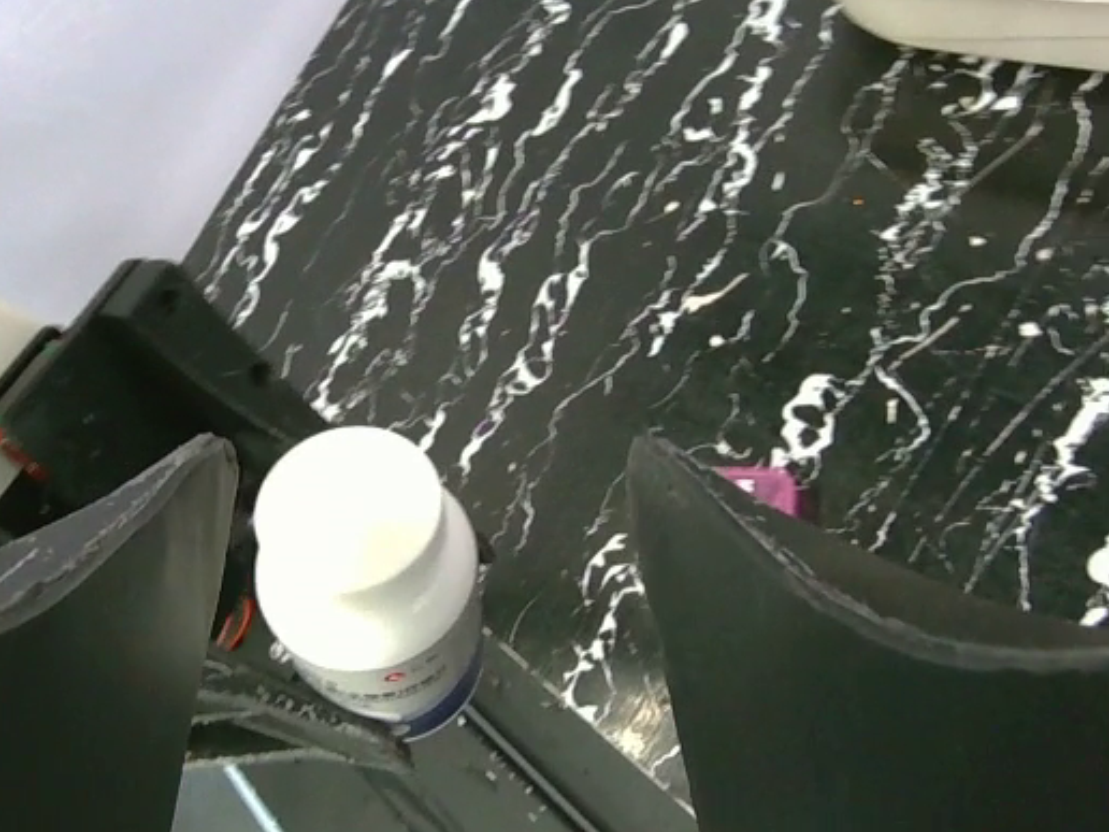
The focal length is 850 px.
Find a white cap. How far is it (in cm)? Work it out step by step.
Position in the image: (349, 506)
Endpoints: (256, 510), (441, 510)
Size in the image = 441 - 256 = 185 px
True size ≈ 3.8 cm
Depth = focal length * true size / size in the image = 850 * 3.8 / 185 = 17.5 cm
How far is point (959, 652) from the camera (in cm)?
6.2
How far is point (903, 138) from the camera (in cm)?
42.3
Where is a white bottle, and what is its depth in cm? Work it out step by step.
Position in the image: (368, 562)
Endpoints: (256, 587), (475, 580)
Size in the image = sqrt((475 - 256)^2 + (587 - 580)^2) = 219 px
True size ≈ 4.7 cm
Depth = focal length * true size / size in the image = 850 * 4.7 / 219 = 18.2 cm
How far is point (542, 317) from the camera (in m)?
0.51
